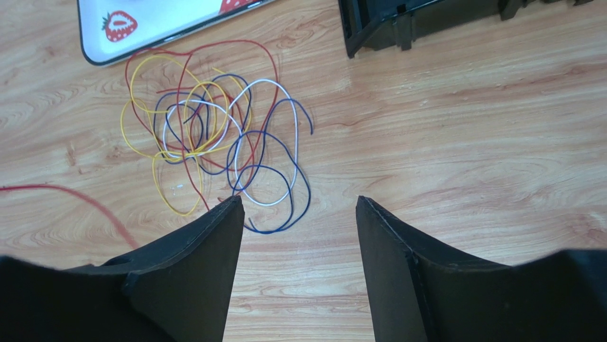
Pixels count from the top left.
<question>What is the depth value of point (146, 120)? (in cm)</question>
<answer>roughly 42.2 cm</answer>
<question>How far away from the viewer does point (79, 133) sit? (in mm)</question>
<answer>roughly 462 mm</answer>
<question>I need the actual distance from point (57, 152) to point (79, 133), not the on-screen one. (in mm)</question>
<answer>roughly 55 mm</answer>
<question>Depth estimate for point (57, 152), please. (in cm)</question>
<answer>roughly 47.7 cm</answer>
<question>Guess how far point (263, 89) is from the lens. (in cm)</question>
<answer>roughly 36.6 cm</answer>
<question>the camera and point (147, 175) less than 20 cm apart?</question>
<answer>no</answer>
